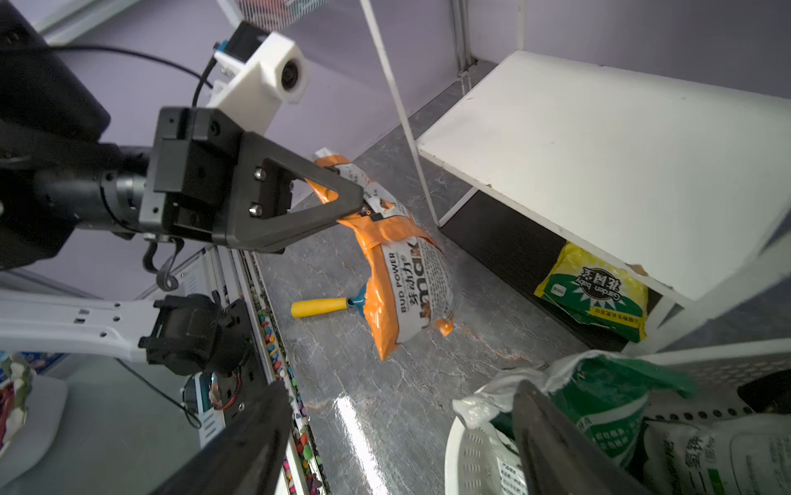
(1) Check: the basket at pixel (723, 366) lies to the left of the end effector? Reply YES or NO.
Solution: NO
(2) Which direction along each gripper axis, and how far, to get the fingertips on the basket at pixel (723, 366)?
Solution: 26.7 centimeters to the right, 10.0 centimeters down and 10.0 centimeters forward
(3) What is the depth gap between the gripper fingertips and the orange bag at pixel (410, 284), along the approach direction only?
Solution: about 8.7 centimeters
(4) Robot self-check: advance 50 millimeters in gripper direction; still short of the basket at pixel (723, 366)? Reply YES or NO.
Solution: YES
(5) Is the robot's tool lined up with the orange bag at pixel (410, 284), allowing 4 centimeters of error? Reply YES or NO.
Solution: YES
